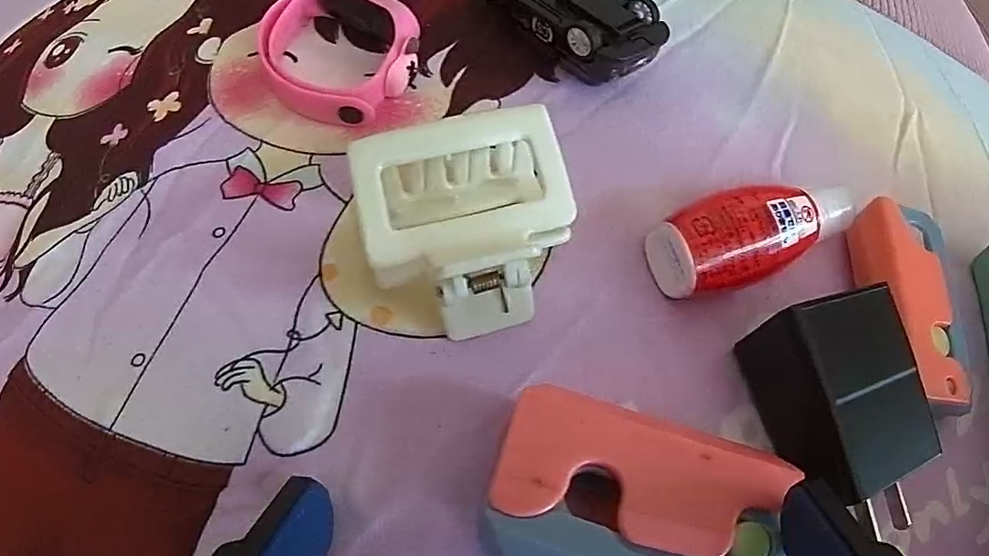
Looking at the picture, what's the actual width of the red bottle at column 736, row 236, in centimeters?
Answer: Best guess: 2.6 centimeters.
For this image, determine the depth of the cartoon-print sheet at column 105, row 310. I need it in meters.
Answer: 0.118 meters.
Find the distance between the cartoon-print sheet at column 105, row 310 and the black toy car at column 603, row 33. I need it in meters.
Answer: It comes to 0.169 meters.
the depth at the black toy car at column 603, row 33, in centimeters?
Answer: About 15.9 centimeters from the camera.
